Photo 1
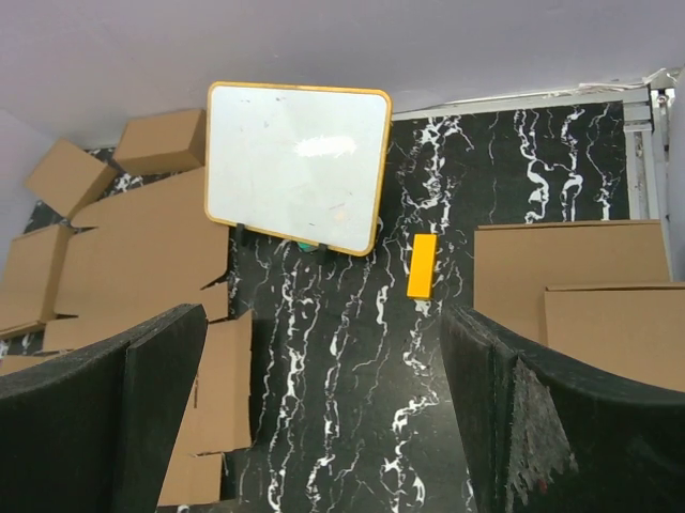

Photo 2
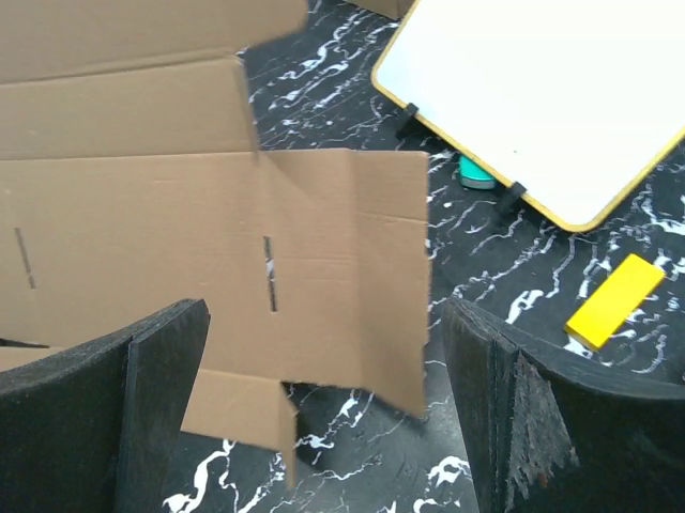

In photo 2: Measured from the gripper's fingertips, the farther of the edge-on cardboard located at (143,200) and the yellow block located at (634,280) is the yellow block.
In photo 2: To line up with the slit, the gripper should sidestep left.
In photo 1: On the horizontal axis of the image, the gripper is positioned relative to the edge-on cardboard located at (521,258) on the left.
